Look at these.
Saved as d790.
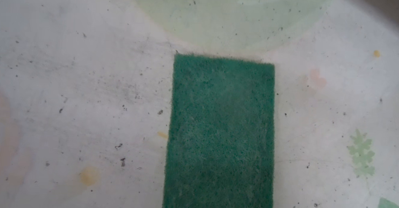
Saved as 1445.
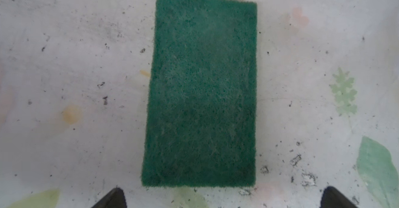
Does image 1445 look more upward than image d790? No.
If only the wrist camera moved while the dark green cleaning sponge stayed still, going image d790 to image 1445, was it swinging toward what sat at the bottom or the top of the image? The bottom.
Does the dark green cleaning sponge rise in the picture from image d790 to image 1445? Yes.
